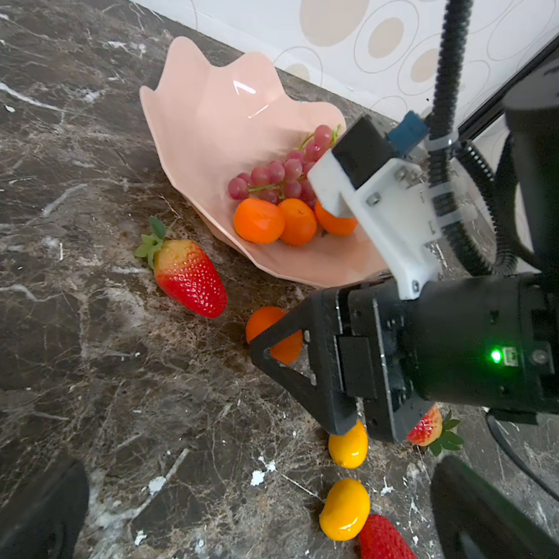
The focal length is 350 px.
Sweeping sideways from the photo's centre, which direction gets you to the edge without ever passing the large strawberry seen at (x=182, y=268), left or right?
right
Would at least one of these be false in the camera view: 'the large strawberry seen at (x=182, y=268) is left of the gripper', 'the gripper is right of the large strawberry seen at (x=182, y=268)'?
no
